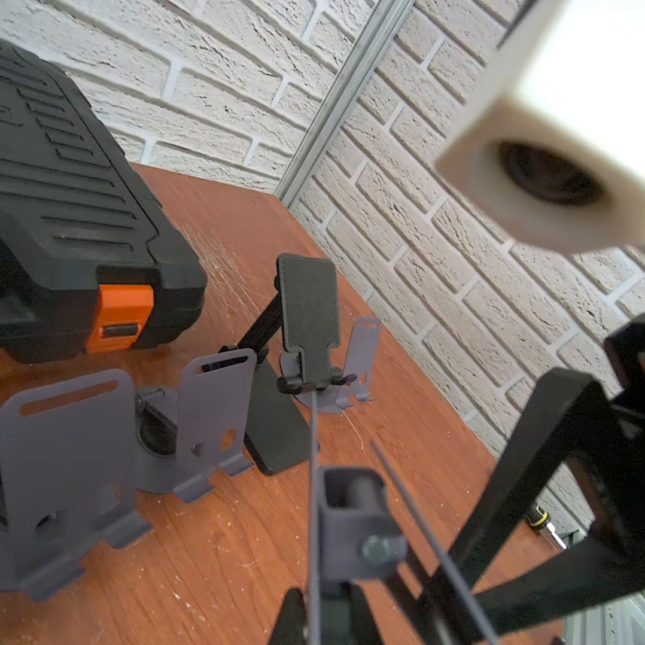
Q1. How far is the orange latch from me, looking through this camera? No need to be exact.
A1. ~26 centimetres.

Q2. How far is the dark grey phone stand at (70, 499) from me, looking through this camera? No need to be exact.
A2. ~18 centimetres.

Q3. The orange latch: how wide? No need to be exact.
A3. ~3 centimetres.

Q4. What's the spatial distance between the dark grey phone stand at (70, 499) and the orange latch at (126, 300)? No need to be exact.
A4. ~13 centimetres.

